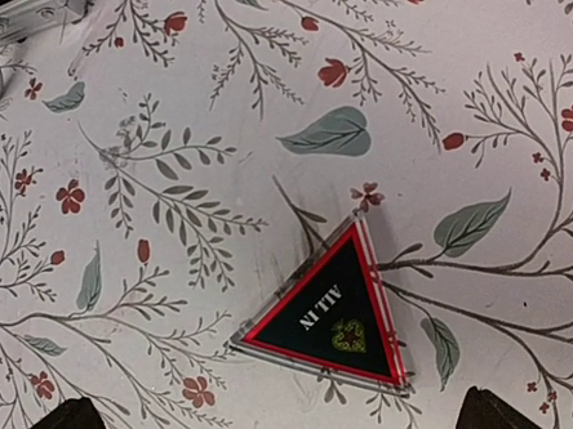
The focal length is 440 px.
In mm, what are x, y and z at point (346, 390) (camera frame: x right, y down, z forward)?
(22, 65, 154)

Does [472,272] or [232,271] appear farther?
[232,271]

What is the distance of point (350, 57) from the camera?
16.3cm

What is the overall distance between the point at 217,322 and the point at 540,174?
0.134 m

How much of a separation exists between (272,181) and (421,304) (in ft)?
0.234

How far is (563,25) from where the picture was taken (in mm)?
143

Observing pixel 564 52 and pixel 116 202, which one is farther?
pixel 116 202

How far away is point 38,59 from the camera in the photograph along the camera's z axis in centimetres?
20.2

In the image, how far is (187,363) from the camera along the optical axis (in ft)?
0.553

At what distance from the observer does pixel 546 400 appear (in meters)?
0.136

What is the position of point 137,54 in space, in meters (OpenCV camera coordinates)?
(-0.068, -0.073, 0.185)

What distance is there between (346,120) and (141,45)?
0.102 meters

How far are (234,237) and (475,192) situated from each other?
0.091 meters

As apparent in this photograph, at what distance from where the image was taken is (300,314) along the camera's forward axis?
156 millimetres

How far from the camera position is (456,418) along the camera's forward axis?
5.64 inches

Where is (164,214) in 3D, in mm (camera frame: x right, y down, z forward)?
(-50, 0, 176)

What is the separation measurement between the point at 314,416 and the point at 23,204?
16.9 cm

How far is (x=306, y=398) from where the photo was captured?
0.157 m

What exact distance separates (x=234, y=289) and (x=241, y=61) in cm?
9.2

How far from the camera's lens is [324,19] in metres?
0.166

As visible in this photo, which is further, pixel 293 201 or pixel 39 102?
pixel 39 102
